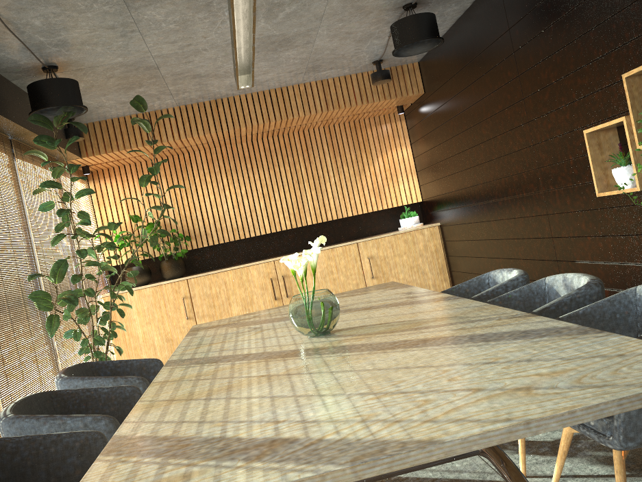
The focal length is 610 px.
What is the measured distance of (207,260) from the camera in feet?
30.4

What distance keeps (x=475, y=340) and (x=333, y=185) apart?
6940 mm

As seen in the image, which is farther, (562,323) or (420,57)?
(420,57)

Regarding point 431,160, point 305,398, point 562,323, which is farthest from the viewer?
point 431,160

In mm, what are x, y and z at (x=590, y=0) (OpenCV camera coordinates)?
(1950, -1737, 4414)

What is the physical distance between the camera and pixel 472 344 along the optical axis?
2441 mm

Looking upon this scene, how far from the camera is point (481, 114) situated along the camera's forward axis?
6676 millimetres

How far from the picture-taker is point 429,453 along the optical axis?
148cm

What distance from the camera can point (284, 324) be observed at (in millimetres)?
4138

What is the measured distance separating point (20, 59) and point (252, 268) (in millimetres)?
4182

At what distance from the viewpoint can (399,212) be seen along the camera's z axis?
963cm

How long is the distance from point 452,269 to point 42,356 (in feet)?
18.0

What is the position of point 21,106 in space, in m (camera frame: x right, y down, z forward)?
(-2.91, -1.31, 5.86)

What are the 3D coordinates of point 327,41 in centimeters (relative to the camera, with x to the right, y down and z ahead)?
(7, -215, 656)

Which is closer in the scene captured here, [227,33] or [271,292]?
[227,33]

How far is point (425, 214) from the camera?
945 centimetres

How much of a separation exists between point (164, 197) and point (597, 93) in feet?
21.1

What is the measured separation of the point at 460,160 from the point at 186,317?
13.9ft

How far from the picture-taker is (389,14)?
6.11m

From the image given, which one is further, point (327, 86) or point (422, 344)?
point (327, 86)

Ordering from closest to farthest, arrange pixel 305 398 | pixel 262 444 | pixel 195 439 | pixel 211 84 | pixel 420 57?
pixel 262 444
pixel 195 439
pixel 305 398
pixel 211 84
pixel 420 57

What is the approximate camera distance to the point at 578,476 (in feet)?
10.3

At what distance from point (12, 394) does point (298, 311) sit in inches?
117
